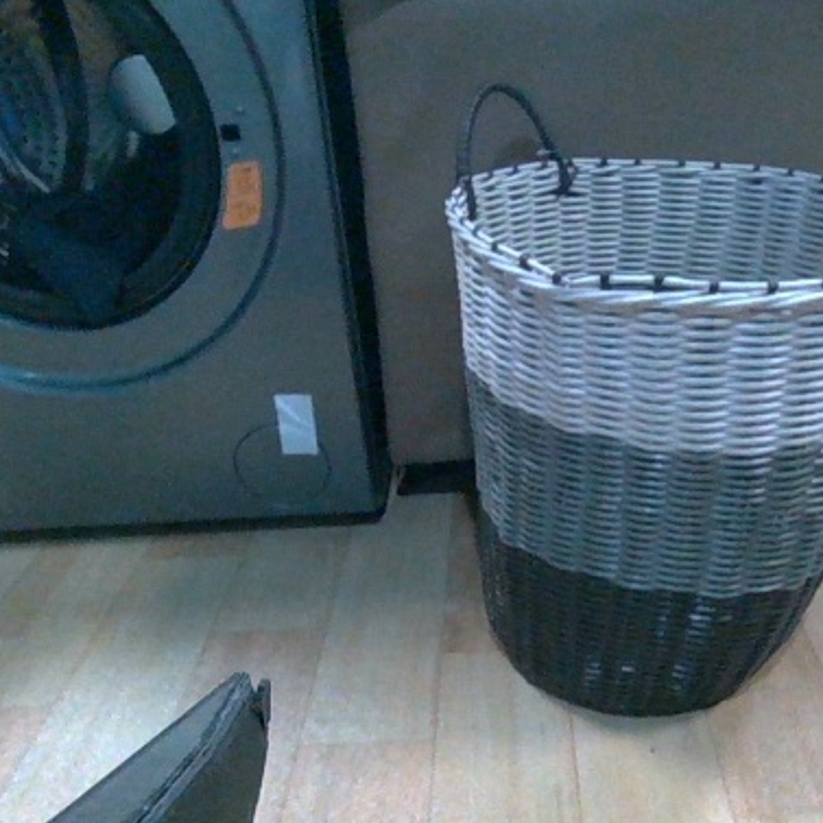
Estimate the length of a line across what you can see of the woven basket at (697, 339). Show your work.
True span ≈ 52.8 cm
Edge pixels: (643, 712), (729, 165)
Apparent span = √((729 - 643)² + (712 - 165)²) = 554 px
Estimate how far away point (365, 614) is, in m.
0.92
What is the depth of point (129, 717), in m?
0.80
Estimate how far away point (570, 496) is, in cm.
69.2
